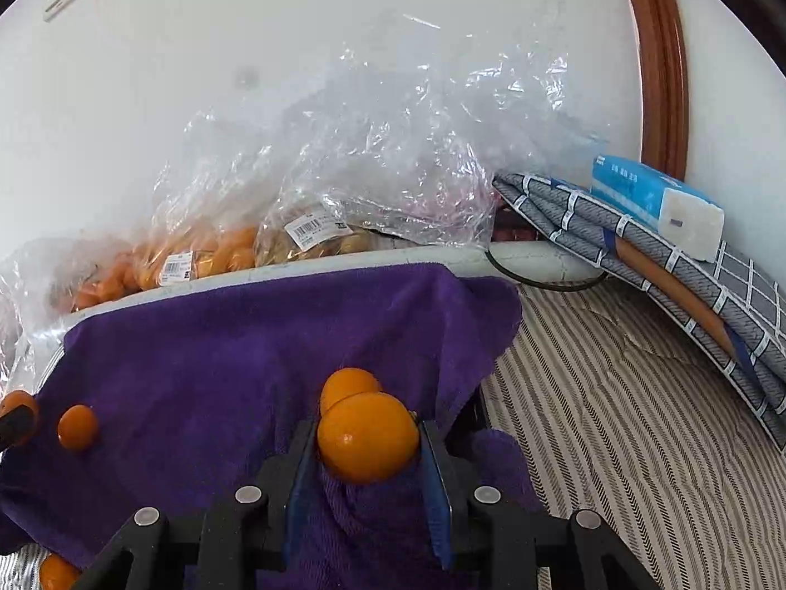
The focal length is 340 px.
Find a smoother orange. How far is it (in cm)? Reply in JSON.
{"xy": [368, 437], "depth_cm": 10.1}
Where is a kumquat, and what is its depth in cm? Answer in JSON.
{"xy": [78, 427], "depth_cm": 16.5}
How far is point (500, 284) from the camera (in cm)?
20.8
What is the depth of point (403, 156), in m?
0.26
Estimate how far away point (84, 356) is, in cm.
23.3
